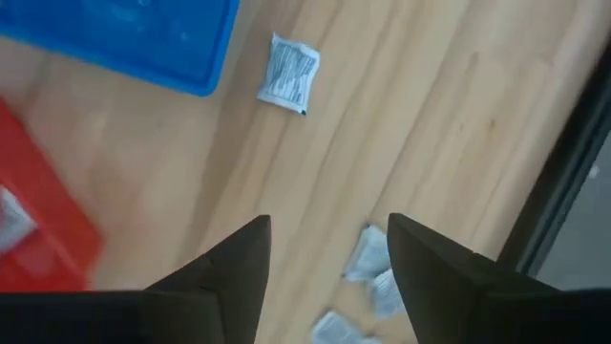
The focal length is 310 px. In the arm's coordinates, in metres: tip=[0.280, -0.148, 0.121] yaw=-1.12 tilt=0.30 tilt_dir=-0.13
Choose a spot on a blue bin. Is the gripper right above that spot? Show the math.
Blue bin: at (158, 39)
Spot straight below the gripper: (289, 179)
Offset right in the picture ≈ -0.092 m
Offset up in the picture ≈ 0.100 m
Picture right, in the arm's axes = (cos(yaw), sin(yaw)) = (cos(-1.12), sin(-1.12)) = (0.436, -0.900)
Picture up, in the arm's axes = (-sin(yaw), cos(yaw)) = (0.900, 0.436)
Move = offset right · picture right + offset up · picture up = -0.092 · (0.436, -0.900) + 0.100 · (0.900, 0.436) = (0.050, 0.126) m
Target = tip + move = (0.280, -0.148) + (0.050, 0.126) = (0.330, -0.022) m
Distance to move = √(0.050² + 0.126²) = 0.136 m
Lined up (within 0.02 m)? 0.136 ≥ 0.02, so no
